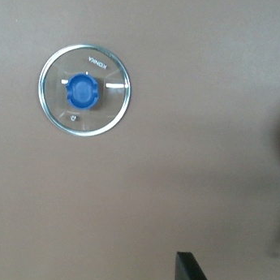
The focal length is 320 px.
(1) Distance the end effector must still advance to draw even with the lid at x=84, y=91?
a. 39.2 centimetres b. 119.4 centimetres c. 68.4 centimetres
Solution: a
